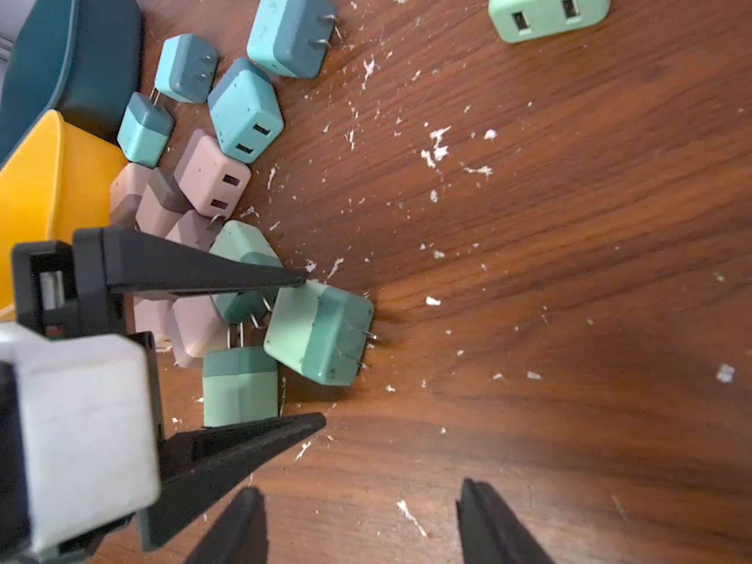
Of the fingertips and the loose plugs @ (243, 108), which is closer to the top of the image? the loose plugs @ (243, 108)
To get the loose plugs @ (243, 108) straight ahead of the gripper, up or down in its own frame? up
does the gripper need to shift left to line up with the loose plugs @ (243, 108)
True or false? true
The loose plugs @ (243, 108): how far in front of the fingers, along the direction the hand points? around 20.9 cm
